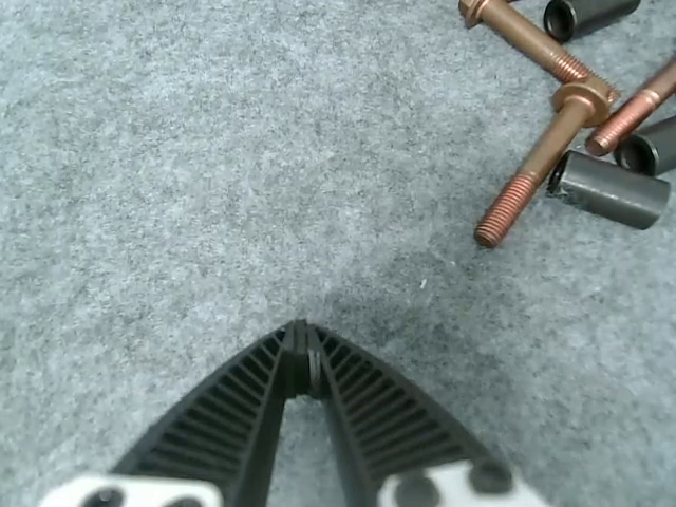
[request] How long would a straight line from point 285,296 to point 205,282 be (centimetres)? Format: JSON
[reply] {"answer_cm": 2.9}
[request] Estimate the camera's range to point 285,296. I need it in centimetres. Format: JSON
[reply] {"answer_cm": 16.5}
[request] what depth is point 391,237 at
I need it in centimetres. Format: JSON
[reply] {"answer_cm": 17.2}
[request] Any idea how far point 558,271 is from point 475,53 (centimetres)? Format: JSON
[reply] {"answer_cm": 9.9}
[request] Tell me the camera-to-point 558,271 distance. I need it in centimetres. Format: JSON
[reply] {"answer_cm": 16.5}
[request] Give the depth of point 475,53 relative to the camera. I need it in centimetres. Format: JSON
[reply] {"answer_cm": 20.1}
